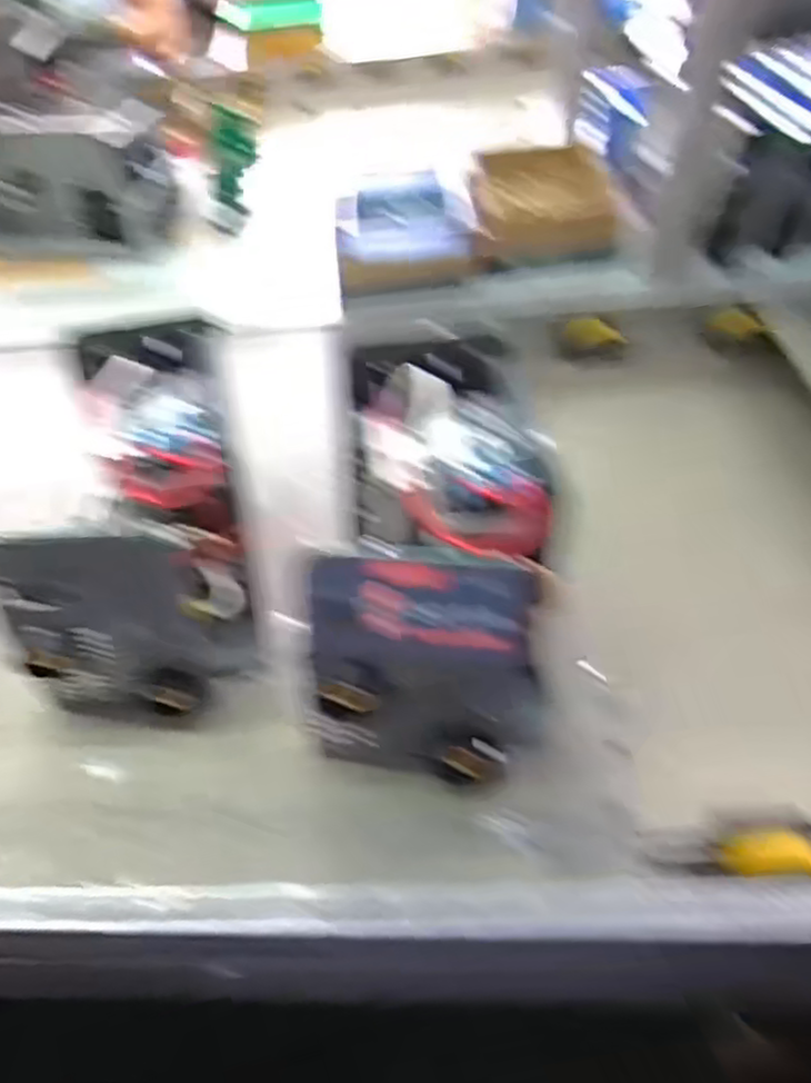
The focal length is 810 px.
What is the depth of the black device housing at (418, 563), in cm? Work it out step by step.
Opposite edges: (447, 340), (415, 769)
Real size ≈ 27.1 cm
Size in pixels = sqrt((447 - 415)^2 + (769 - 340)^2) = 430 px
Depth = focal length * real size / size in pixels = 810 * 27.1 / 430 = 51.0 cm
